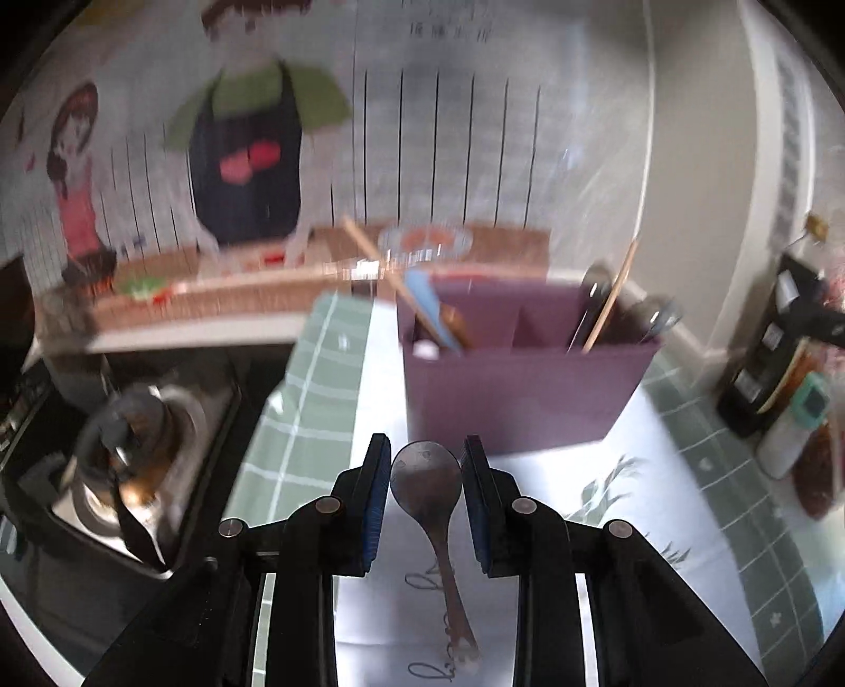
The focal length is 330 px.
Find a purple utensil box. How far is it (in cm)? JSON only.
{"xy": [517, 392], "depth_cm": 20.4}
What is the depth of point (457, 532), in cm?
19.2
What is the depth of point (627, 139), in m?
0.31
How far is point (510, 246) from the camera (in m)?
0.40
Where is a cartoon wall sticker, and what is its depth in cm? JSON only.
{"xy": [238, 130], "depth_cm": 27.6}
